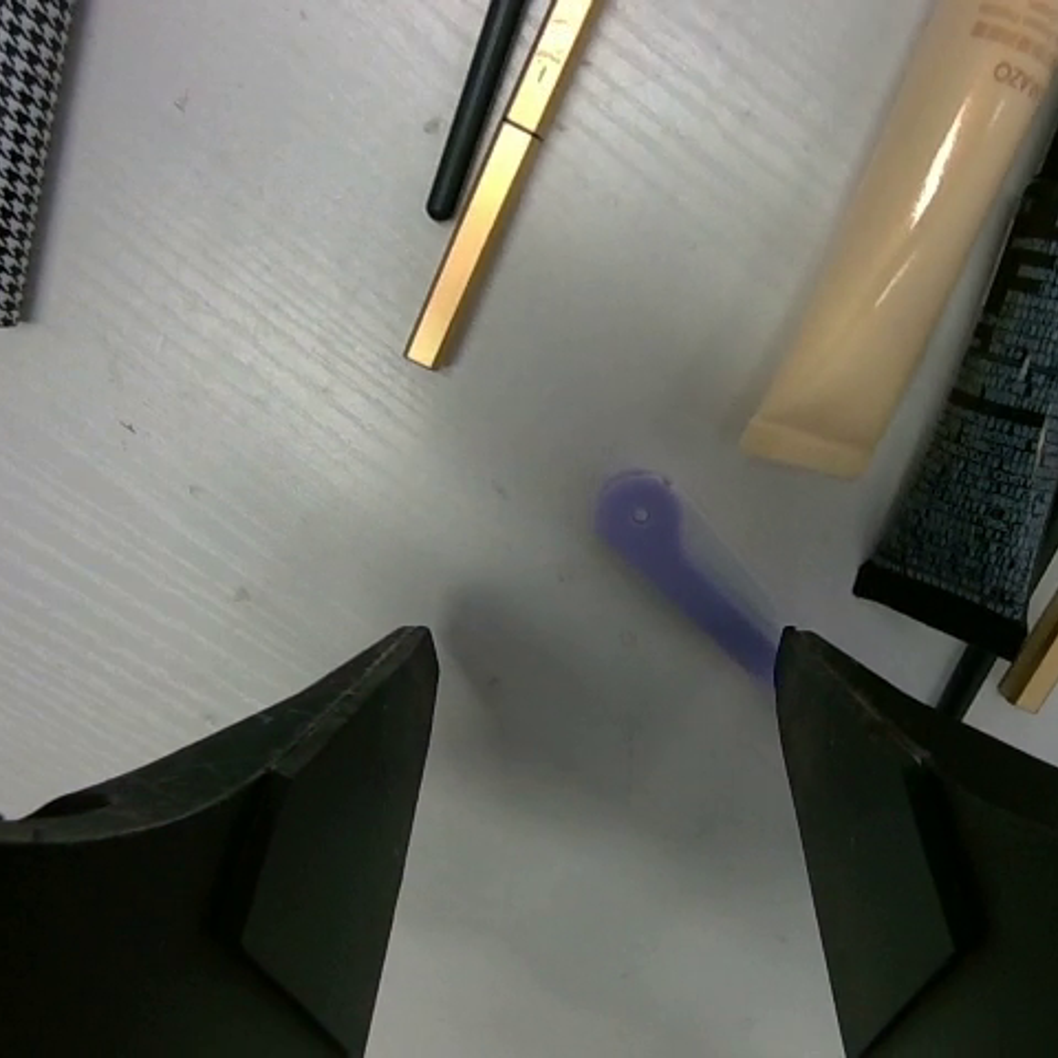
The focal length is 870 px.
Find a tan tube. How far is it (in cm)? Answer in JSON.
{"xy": [984, 65], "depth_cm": 11.8}
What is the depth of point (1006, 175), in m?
0.132
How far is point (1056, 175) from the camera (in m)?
0.125
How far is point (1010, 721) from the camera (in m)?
0.166
